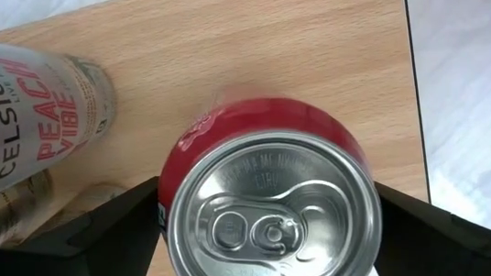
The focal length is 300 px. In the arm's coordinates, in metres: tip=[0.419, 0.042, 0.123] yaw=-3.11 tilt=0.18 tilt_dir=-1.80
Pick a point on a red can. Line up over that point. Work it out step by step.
Red can: pixel (271, 197)
Spot straight below the gripper: (255, 188)
Offset right in the image ≈ 0.001 m
Offset up in the image ≈ 0.008 m, after correcting for the viewing angle (in raw pixels, the point is below the landing spot)
Image right, in the arm's axes = (cos(yaw), sin(yaw)) = (cos(-3.11), sin(-3.11)) = (-1.000, -0.032)
Image up, in the arm's axes = (-sin(yaw), cos(yaw)) = (0.032, -1.000)
Move = offset right · image right + offset up · image up = 0.001 · (-1.000, -0.032) + 0.008 · (0.032, -1.000) = (-0.001, -0.008) m
New position = tip + move = (0.419, 0.042) + (-0.001, -0.008) = (0.418, 0.034) m
Distance to move = √((-0.001)² + (-0.008)²) = 0.008 m
Lined up already (within 0.02 m)? 0.008 < 0.02, so yes
